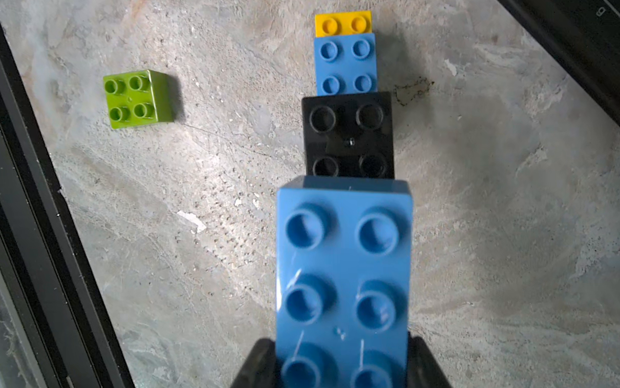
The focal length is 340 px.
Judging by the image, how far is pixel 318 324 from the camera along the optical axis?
80mm

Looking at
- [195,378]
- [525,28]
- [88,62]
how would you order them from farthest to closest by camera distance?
[195,378]
[88,62]
[525,28]

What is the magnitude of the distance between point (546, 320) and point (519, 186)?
9.6 cm

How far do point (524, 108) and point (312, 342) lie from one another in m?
0.22

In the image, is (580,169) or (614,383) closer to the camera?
(580,169)

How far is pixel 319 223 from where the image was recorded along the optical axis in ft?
0.25

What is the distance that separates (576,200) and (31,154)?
0.39 m

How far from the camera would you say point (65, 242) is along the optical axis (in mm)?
276

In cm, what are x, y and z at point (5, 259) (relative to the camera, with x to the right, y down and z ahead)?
(-22.6, 4.3, 28.2)

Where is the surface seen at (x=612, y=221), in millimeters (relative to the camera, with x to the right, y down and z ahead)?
(211, 18, 228)

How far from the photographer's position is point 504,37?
209 millimetres

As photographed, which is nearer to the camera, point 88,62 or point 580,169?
point 580,169

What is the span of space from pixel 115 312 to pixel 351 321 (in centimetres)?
26.7

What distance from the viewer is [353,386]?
0.250ft

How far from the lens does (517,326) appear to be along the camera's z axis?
253 millimetres

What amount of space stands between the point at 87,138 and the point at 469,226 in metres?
0.28

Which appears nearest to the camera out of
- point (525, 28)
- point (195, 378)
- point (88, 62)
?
point (525, 28)

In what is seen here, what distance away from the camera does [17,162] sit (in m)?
0.27

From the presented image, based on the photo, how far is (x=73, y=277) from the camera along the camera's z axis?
0.28 metres

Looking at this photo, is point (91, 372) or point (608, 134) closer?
point (608, 134)

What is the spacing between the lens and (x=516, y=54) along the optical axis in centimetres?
21.1

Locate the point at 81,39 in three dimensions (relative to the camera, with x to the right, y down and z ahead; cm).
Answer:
(-15.7, -10.1, 24.2)

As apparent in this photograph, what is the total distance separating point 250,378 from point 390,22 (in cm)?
21.0
